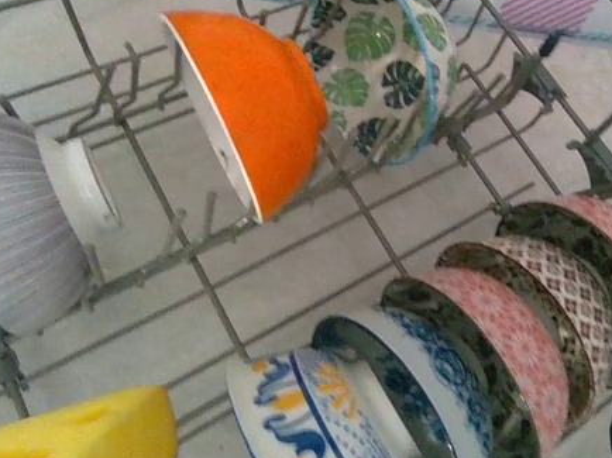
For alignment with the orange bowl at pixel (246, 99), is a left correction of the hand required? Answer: yes
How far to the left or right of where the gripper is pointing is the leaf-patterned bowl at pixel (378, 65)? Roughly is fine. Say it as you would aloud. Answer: left by nine millimetres
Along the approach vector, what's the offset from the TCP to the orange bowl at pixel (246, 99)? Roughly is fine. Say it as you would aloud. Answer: one hundred seventy-three millimetres
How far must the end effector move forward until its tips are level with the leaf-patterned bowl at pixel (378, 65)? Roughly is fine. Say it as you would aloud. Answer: three hundred thirty millimetres
